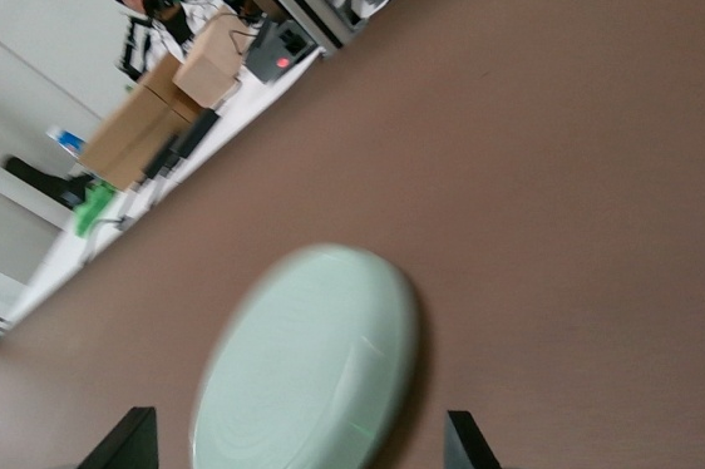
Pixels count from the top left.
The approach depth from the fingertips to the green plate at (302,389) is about 9.1 cm.
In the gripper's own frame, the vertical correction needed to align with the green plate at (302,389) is 2.7 cm down.
